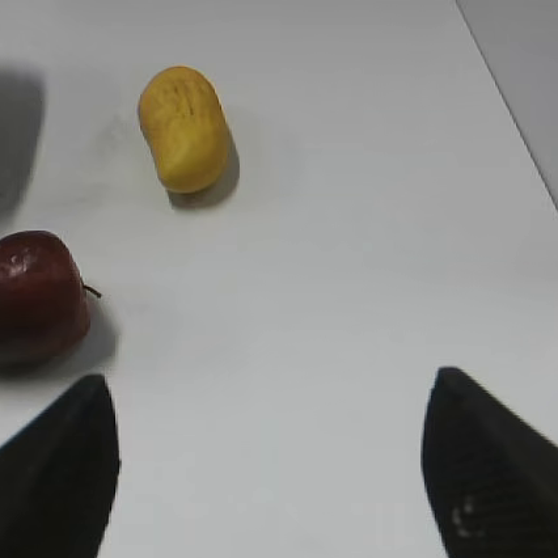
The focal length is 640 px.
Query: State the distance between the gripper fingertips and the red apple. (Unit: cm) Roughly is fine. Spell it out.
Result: twenty-seven centimetres
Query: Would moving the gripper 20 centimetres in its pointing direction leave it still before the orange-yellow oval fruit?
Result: yes
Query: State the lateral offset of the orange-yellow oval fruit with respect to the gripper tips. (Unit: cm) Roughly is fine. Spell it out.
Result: left by six centimetres
